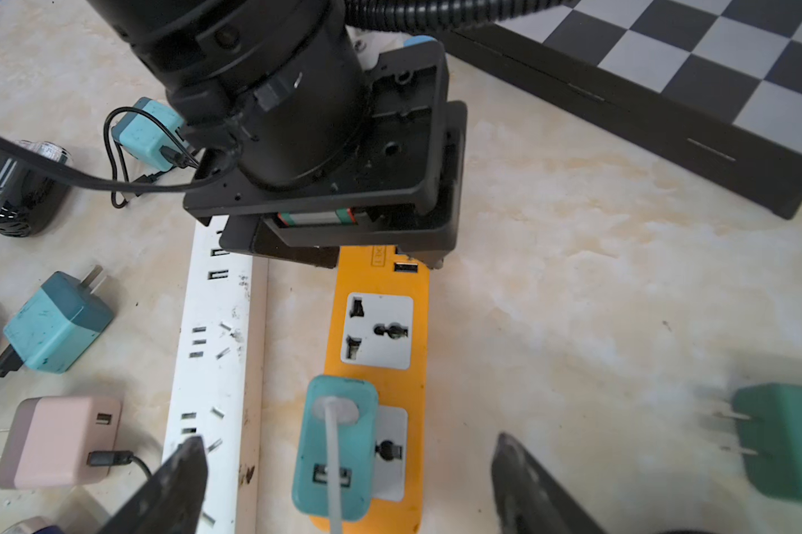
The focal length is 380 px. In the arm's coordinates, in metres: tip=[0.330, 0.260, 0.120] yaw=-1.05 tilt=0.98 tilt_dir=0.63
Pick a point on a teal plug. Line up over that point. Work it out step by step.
Teal plug: at (59, 321)
Going straight down, the gripper lands at: (366, 465)
Gap right in the picture ≈ -0.189 m
Gap up in the picture ≈ 0.069 m
Picture right, in the arm's axes = (cos(yaw), sin(yaw)) = (cos(-1.05), sin(-1.05)) = (0.498, -0.867)
Picture up, in the arm's axes = (-sin(yaw), cos(yaw)) = (0.867, 0.498)
Move = gap right · picture right + gap up · picture up = -0.189 · (0.498, -0.867) + 0.069 · (0.867, 0.498) = (-0.034, 0.198) m
Target = tip + move = (0.330, 0.260) + (-0.034, 0.198) = (0.296, 0.458) m
Distance to move = √((-0.034)² + 0.198²) = 0.201 m
Lined up before the move (within 0.02 m)? 0.201 ≥ 0.02, so no
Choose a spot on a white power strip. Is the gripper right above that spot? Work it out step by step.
White power strip: at (216, 391)
Going straight down, the gripper lands at: (366, 465)
Gap right in the picture ≈ -0.084 m
Gap up in the picture ≈ 0.031 m
Picture right, in the arm's axes = (cos(yaw), sin(yaw)) = (cos(-1.05), sin(-1.05)) = (0.498, -0.867)
Picture up, in the arm's axes = (-sin(yaw), cos(yaw)) = (0.867, 0.498)
Move = gap right · picture right + gap up · picture up = -0.084 · (0.498, -0.867) + 0.031 · (0.867, 0.498) = (-0.015, 0.088) m
Target = tip + move = (0.330, 0.260) + (-0.015, 0.088) = (0.315, 0.348) m
Distance to move = √((-0.015)² + 0.088²) = 0.089 m
Lined up (within 0.02 m)? 0.089 ≥ 0.02, so no
